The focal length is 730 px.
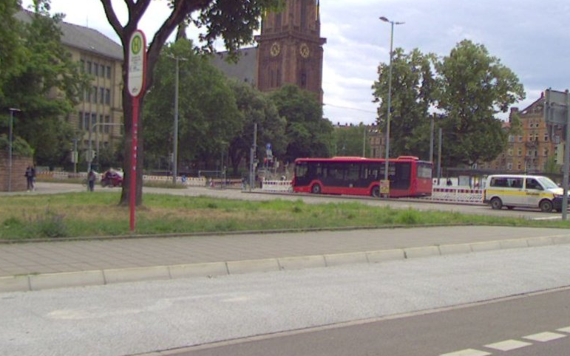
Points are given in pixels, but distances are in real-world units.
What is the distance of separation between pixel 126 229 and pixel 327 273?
4.21 metres

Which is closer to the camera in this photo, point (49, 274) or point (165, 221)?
point (49, 274)

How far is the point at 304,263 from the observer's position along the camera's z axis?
38.6ft

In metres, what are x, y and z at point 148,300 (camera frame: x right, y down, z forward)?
(-1.59, 1.38, 8.48)

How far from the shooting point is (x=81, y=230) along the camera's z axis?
500 inches

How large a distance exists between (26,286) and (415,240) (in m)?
8.09

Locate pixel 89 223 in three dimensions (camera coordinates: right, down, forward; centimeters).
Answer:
(-380, 86, 1415)

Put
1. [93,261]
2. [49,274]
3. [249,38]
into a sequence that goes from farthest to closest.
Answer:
[249,38] > [93,261] > [49,274]

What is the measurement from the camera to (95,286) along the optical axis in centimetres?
918

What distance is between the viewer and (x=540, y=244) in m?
16.1

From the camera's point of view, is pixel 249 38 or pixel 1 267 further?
pixel 249 38

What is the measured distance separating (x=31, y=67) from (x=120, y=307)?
50.1m

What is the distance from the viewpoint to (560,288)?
35.4 feet

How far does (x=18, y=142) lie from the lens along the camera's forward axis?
1814 inches

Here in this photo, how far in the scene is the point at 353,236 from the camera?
1475 cm

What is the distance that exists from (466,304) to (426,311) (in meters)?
0.78

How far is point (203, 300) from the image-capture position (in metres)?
8.71

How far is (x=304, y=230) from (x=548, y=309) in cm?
695

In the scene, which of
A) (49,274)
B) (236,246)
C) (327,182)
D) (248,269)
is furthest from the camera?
(327,182)

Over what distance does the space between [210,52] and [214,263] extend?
9533mm

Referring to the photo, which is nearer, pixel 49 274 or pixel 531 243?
pixel 49 274

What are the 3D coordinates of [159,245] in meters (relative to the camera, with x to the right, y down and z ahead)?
(-2.08, 1.08, 12.04)

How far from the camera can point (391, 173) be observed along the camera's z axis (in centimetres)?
5585
